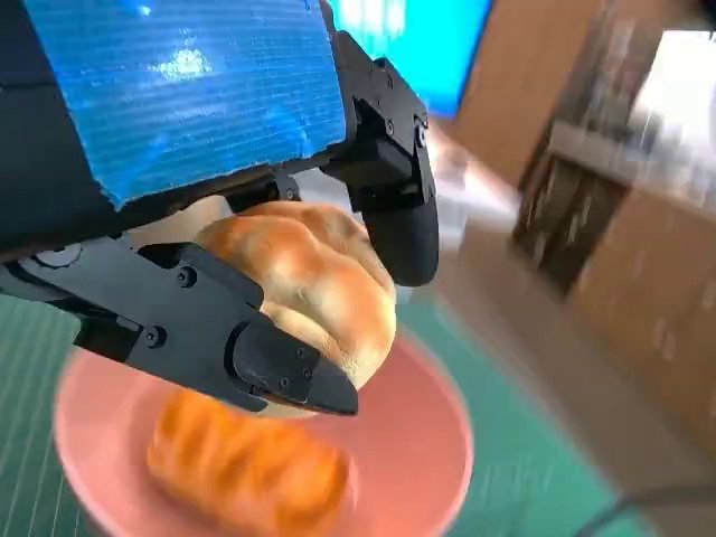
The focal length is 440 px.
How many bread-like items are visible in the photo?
Two
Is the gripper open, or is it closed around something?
Closed around something
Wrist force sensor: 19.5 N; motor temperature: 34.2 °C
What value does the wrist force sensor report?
19.5 N
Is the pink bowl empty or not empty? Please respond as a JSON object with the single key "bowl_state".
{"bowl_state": "not empty"}
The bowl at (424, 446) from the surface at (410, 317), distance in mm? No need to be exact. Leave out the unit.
254
